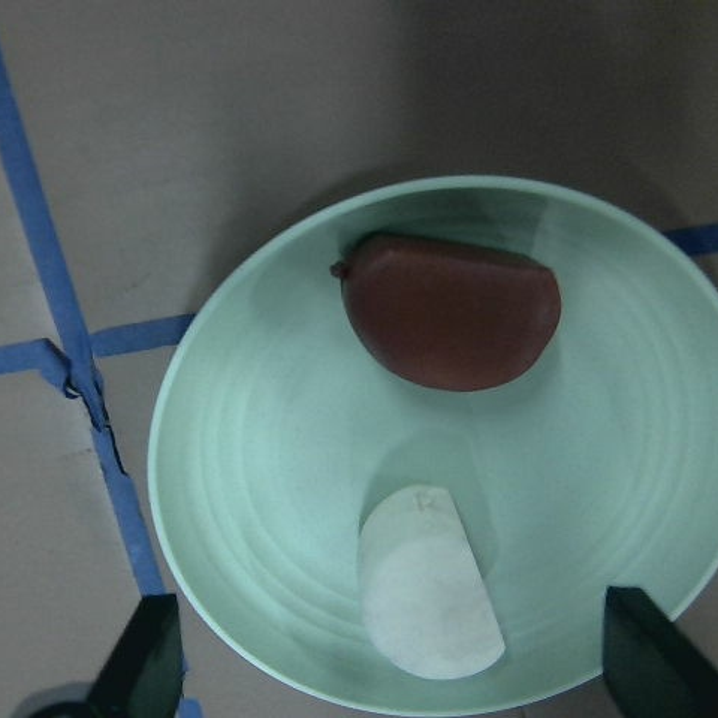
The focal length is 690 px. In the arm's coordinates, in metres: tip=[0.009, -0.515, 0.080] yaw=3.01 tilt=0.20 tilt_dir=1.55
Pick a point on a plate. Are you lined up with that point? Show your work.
Plate: pixel (596, 471)
Where the gripper would land: (363, 445)
Gap right in the picture ≈ 0.084 m
Gap up in the picture ≈ -0.013 m
Picture right, in the arm's axes = (cos(yaw), sin(yaw)) = (cos(3.01), sin(3.01)) = (-0.991, 0.131)
Picture up, in the arm's axes = (-sin(yaw), cos(yaw)) = (-0.131, -0.991)
Move = gap right × picture right + gap up × picture up = 0.084 × (-0.991, 0.131) + (-0.013) × (-0.131, -0.991) = (-0.082, 0.024) m
Goal = tip + move = (0.009, -0.515) + (-0.082, 0.024) = (-0.073, -0.491) m
Length of the move = √((-0.082)² + 0.024²) = 0.085 m
Lined up (within 0.02 m)? 0.085 ≥ 0.02, so no
